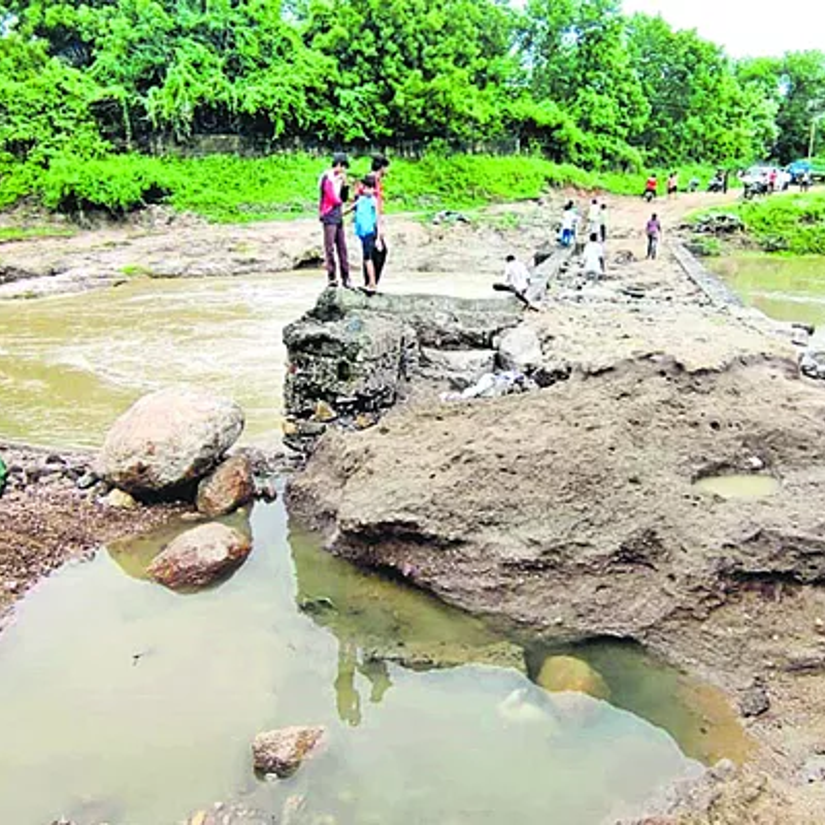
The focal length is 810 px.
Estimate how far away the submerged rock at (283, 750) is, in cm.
399.6
